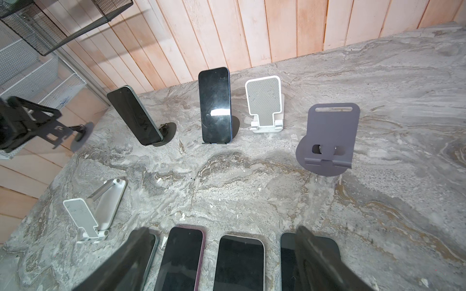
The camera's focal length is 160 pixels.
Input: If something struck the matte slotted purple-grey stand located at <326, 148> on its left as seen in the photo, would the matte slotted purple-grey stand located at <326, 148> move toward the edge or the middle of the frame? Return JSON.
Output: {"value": "the edge"}
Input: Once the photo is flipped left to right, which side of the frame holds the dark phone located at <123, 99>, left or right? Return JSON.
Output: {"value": "right"}
